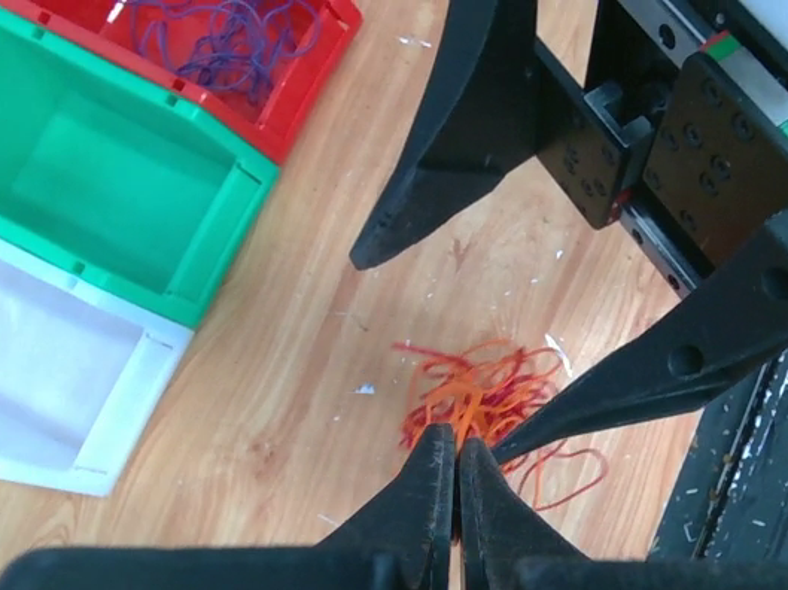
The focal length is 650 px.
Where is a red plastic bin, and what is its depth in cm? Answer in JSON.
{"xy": [274, 122], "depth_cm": 41.3}
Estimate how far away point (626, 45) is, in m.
0.170
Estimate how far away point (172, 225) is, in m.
0.448
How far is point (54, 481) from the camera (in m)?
0.383
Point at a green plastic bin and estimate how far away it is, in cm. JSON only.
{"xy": [55, 149], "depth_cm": 44.7}
